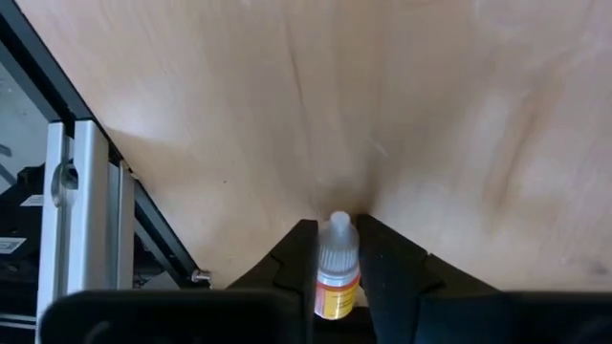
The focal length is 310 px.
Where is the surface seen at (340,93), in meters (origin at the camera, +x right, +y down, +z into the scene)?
(0.008, -0.020, 0.076)

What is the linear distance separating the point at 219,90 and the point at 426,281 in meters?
0.067

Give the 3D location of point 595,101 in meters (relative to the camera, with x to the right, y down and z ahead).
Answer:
(0.061, -0.015, 0.066)

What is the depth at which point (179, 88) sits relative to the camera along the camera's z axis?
0.275 ft

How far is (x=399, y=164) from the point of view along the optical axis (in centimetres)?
8.6

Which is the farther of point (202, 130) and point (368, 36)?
point (202, 130)

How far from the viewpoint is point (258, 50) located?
7.3 cm

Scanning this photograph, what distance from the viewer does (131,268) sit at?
0.365ft

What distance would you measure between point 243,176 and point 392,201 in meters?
0.048

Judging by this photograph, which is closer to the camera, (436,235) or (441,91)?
(441,91)

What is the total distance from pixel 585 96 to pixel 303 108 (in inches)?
2.44

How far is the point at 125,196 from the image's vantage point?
0.107 m

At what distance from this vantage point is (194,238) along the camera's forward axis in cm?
13.0

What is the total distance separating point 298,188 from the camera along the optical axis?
9.9 cm

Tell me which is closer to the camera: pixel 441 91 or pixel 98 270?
pixel 441 91

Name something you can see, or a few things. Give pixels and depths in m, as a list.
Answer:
- small orange-labelled bottle [337, 268]: 0.101 m

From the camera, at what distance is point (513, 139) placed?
7.5 cm

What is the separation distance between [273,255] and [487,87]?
0.203 feet
